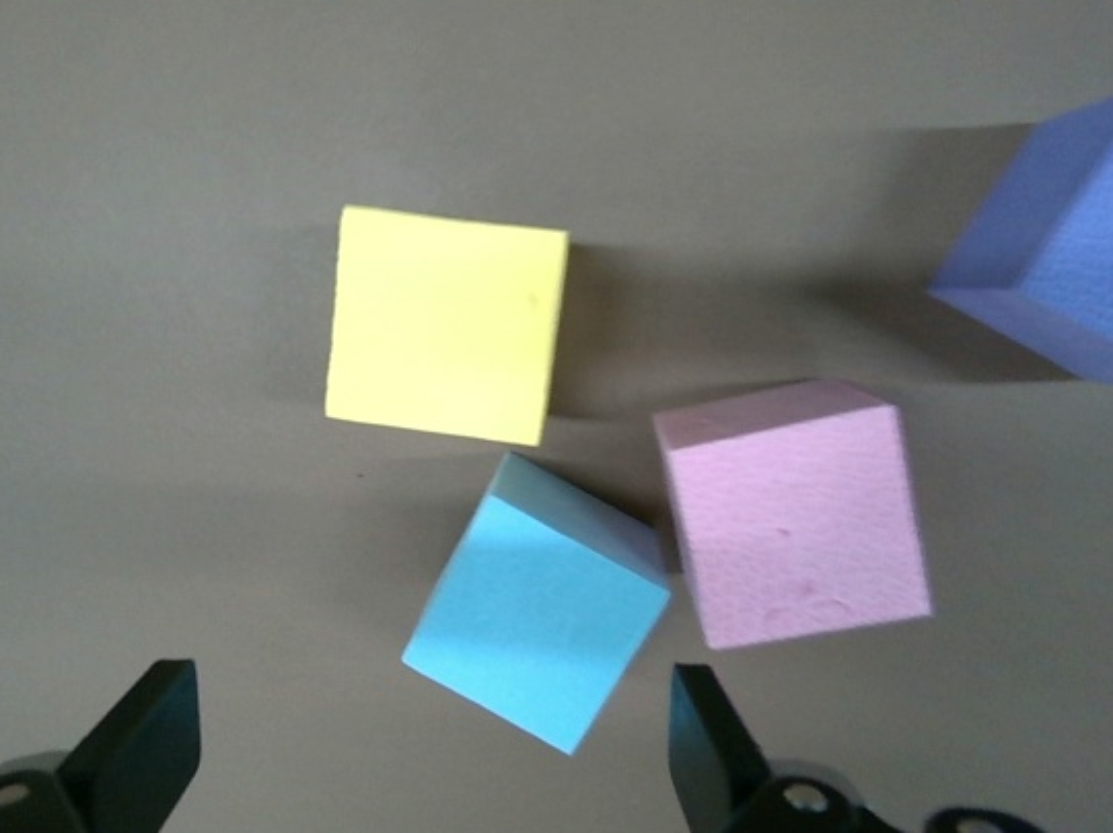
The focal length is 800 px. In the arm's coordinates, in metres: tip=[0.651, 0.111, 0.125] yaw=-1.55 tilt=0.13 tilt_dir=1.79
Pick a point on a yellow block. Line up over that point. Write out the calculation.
Yellow block: pixel (447, 305)
Going straight down, the gripper lands at: (477, 596)
Gap right in the image ~ -0.006 m
Gap up in the image ~ 0.083 m
Image right, in the arm's axes = (cos(yaw), sin(yaw)) = (cos(-1.55), sin(-1.55)) = (0.021, -1.000)
Image up, in the arm's axes = (-sin(yaw), cos(yaw)) = (1.000, 0.021)
Move = gap right * image right + gap up * image up = -0.006 * (0.021, -1.000) + 0.083 * (1.000, 0.021) = (0.083, 0.008) m
Goal = tip + move = (0.651, 0.111) + (0.083, 0.008) = (0.734, 0.119) m
Length of the move = sqrt(0.083**2 + 0.008**2) = 0.083 m
Already lined up (within 0.02 m)? 0.083 >= 0.02, so no
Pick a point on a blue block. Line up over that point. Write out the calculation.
Blue block: pixel (552, 589)
Going straight down, the gripper lands at: (477, 596)
Gap right in the image ~ 0.022 m
Gap up in the image ~ 0.003 m
Image right, in the arm's axes = (cos(yaw), sin(yaw)) = (cos(-1.55), sin(-1.55)) = (0.021, -1.000)
Image up, in the arm's axes = (-sin(yaw), cos(yaw)) = (1.000, 0.021)
Move = gap right * image right + gap up * image up = 0.022 * (0.021, -1.000) + 0.003 * (1.000, 0.021) = (0.003, -0.022) m
Goal = tip + move = (0.651, 0.111) + (0.003, -0.022) = (0.654, 0.089) m
Length of the move = sqrt(0.003**2 + (-0.022)**2) = 0.022 m
Already lined up (within 0.02 m)? 0.022 >= 0.02, so no
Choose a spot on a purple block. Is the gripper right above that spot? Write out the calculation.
Purple block: pixel (791, 490)
Going straight down, the gripper lands at: (477, 596)
Gap right in the image ~ 0.087 m
Gap up in the image ~ 0.032 m
Image right, in the arm's axes = (cos(yaw), sin(yaw)) = (cos(-1.55), sin(-1.55)) = (0.021, -1.000)
Image up, in the arm's axes = (-sin(yaw), cos(yaw)) = (1.000, 0.021)
Move = gap right * image right + gap up * image up = 0.087 * (0.021, -1.000) + 0.032 * (1.000, 0.021) = (0.034, -0.086) m
Goal = tip + move = (0.651, 0.111) + (0.034, -0.086) = (0.685, 0.025) m
Length of the move = sqrt(0.034**2 + (-0.086)**2) = 0.092 m
Lined up (within 0.02 m)? 0.092 >= 0.02, so no
